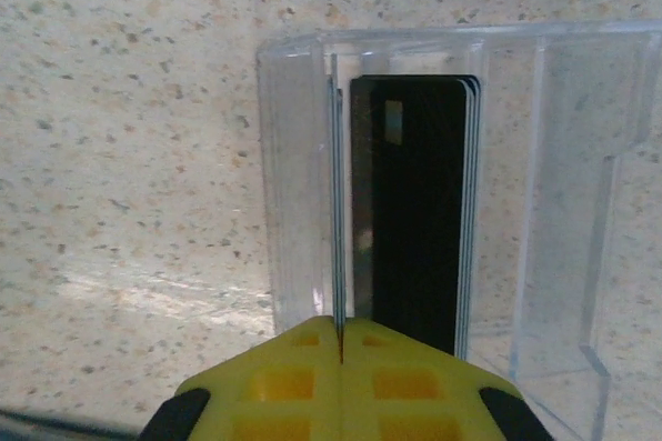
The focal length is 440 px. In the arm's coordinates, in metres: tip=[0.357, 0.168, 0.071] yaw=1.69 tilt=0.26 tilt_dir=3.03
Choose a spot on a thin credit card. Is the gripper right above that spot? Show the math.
Thin credit card: at (414, 123)
Spot straight below the gripper: (331, 243)
Offset right in the image ≈ 0.021 m
Offset up in the image ≈ 0.044 m
Image right, in the arm's axes = (cos(yaw), sin(yaw)) = (cos(1.69), sin(1.69)) = (-0.119, 0.993)
Image up, in the arm's axes = (-sin(yaw), cos(yaw)) = (-0.993, -0.119)
Move = offset right × image right + offset up × image up = 0.021 × (-0.119, 0.993) + 0.044 × (-0.993, -0.119) = (-0.046, 0.016) m
Target = tip + move = (0.357, 0.168) + (-0.046, 0.016) = (0.311, 0.184) m
Distance to move = √((-0.046)² + 0.016²) = 0.049 m
Lined up (within 0.02 m)? 0.049 ≥ 0.02, so no
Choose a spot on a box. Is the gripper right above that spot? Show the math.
Box: at (570, 88)
Spot straight below the gripper: (331, 243)
Offset right in the image ≈ 0.080 m
Offset up in the image ≈ 0.052 m
Image right, in the arm's axes = (cos(yaw), sin(yaw)) = (cos(1.69), sin(1.69)) = (-0.119, 0.993)
Image up, in the arm's axes = (-sin(yaw), cos(yaw)) = (-0.993, -0.119)
Move = offset right × image right + offset up × image up = 0.080 × (-0.119, 0.993) + 0.052 × (-0.993, -0.119) = (-0.061, 0.073) m
Target = tip + move = (0.357, 0.168) + (-0.061, 0.073) = (0.296, 0.241) m
Distance to move = √((-0.061)² + 0.073²) = 0.095 m
Lined up (within 0.02 m)? 0.095 ≥ 0.02, so no
